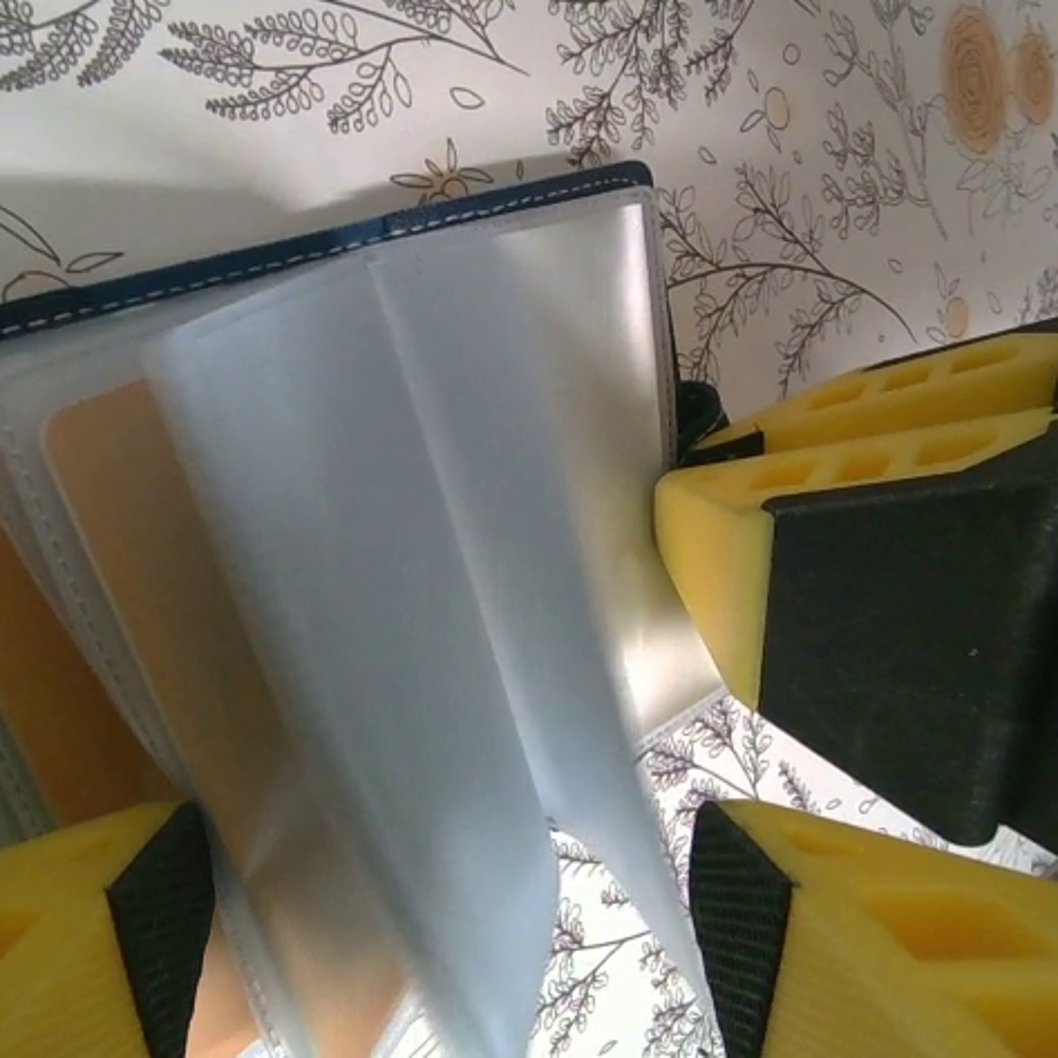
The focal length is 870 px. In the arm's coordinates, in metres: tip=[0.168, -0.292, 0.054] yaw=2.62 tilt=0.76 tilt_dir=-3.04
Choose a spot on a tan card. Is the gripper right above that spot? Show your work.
Tan card: at (110, 455)
Spot straight below the gripper: (372, 801)
Error right in the image: about -0.031 m
Error up in the image: about 0.042 m
Image right, in the arm's axes = (cos(yaw), sin(yaw)) = (cos(2.62), sin(2.62)) = (-0.867, 0.498)
Image up, in the arm's axes = (-sin(yaw), cos(yaw)) = (-0.498, -0.867)
Move = error right * image right + error up * image up = -0.031 * (-0.867, 0.498) + 0.042 * (-0.498, -0.867) = (0.006, -0.052) m
New position = tip + move = (0.168, -0.292) + (0.006, -0.052) = (0.174, -0.344) m
Distance to move = sqrt(0.006^2 + (-0.052)^2) = 0.052 m
Lined up (within 0.02 m)? 0.052 >= 0.02, so no
